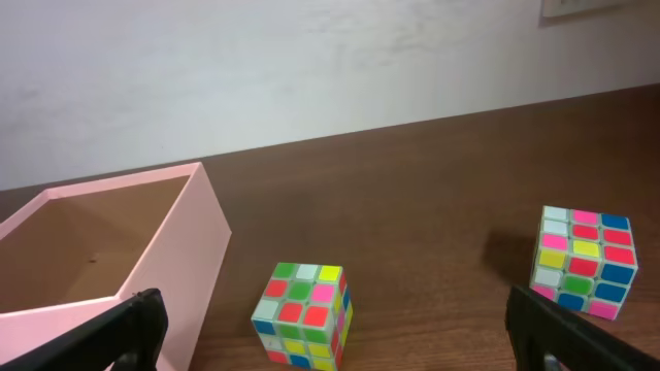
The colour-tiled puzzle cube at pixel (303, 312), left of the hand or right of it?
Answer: Left, I think.
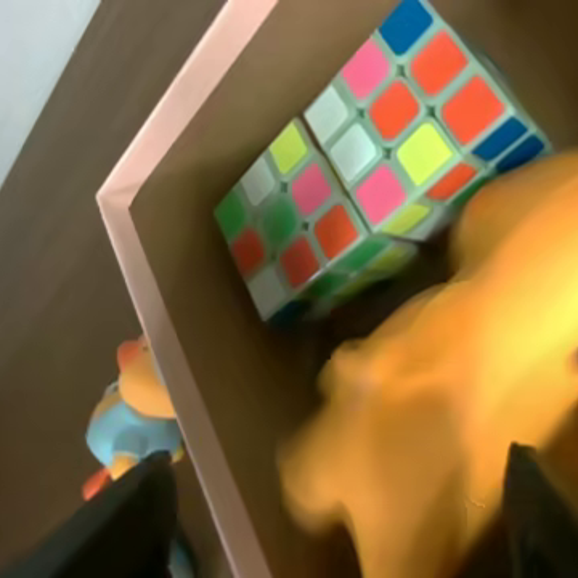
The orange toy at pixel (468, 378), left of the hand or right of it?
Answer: Right, I think.
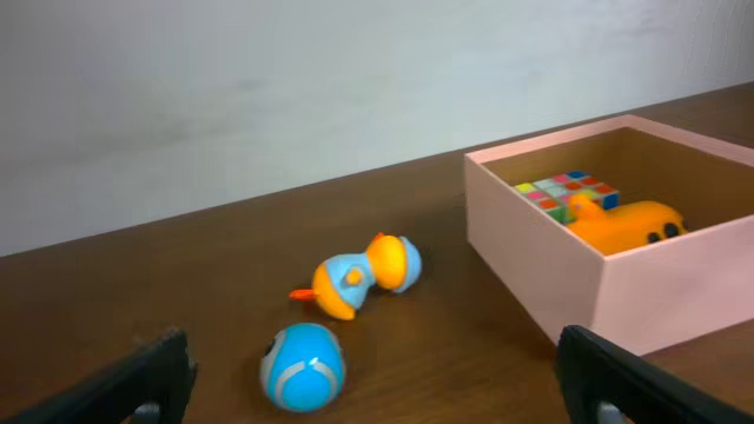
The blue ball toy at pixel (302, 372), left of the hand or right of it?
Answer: Left, I think.
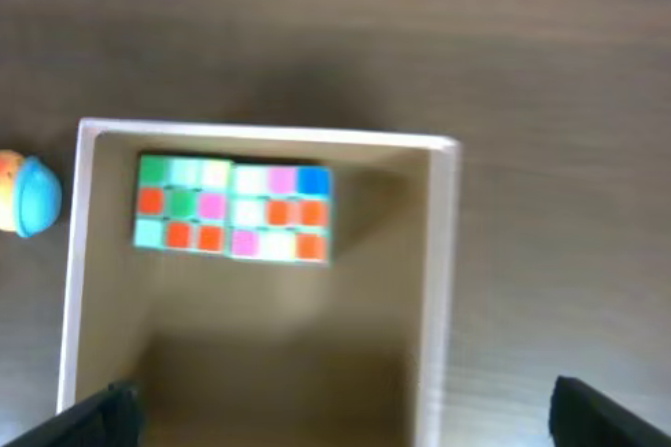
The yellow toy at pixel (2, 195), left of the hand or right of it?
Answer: Left, I think.
